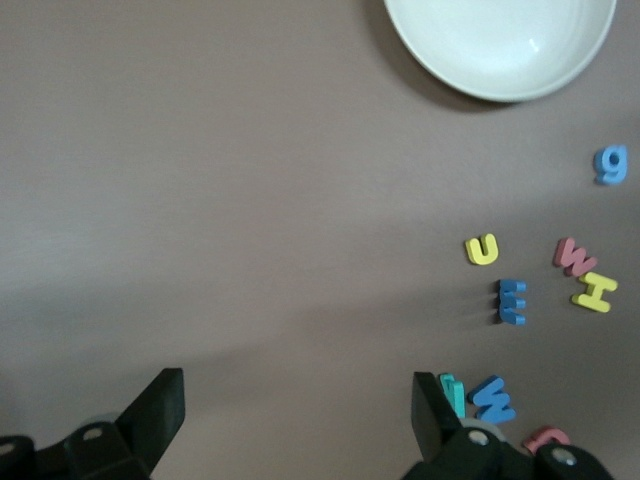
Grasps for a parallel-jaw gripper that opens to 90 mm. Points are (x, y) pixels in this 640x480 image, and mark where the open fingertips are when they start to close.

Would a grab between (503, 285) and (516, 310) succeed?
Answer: No

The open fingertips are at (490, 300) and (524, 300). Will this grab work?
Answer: Yes

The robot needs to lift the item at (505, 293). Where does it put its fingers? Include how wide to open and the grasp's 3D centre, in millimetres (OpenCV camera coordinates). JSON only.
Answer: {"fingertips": [[479, 300], [534, 294]], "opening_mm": 52, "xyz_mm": [158, 46, 331]}

